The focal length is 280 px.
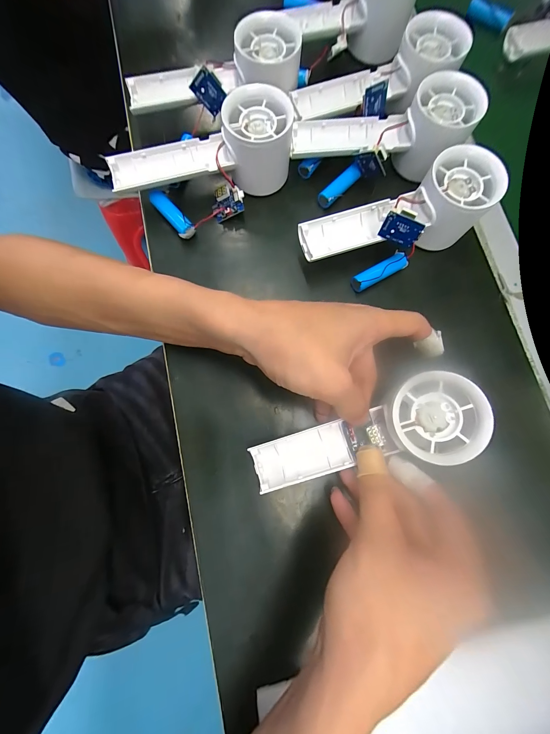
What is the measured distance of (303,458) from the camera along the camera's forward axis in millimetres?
214

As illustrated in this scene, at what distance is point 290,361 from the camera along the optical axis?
15.3cm

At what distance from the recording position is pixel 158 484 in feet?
1.217

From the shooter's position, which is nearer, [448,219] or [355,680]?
[355,680]

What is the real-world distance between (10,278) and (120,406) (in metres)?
0.220

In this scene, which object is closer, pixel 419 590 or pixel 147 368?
pixel 419 590

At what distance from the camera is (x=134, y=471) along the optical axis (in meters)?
0.355

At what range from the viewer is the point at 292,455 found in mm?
216

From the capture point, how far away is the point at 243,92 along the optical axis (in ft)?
0.759

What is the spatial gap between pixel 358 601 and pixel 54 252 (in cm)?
29.4

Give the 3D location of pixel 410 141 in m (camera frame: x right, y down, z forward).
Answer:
(0.119, -0.198, 0.247)

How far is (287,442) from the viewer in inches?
8.50

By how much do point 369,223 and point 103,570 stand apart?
0.424 m

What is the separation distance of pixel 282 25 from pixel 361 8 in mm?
95

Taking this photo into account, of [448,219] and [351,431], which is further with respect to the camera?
[448,219]

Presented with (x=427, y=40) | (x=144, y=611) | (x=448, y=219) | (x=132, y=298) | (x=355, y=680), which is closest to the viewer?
(x=355, y=680)

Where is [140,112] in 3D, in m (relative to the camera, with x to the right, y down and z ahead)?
(-0.124, -0.235, 0.260)

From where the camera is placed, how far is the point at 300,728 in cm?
12.9

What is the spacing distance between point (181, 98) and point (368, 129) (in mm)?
176

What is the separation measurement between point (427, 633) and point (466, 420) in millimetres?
115

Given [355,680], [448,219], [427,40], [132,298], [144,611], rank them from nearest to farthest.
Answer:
[355,680], [132,298], [448,219], [427,40], [144,611]

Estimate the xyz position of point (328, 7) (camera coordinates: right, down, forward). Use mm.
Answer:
(54, -368, 288)

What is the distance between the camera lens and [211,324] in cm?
16.2
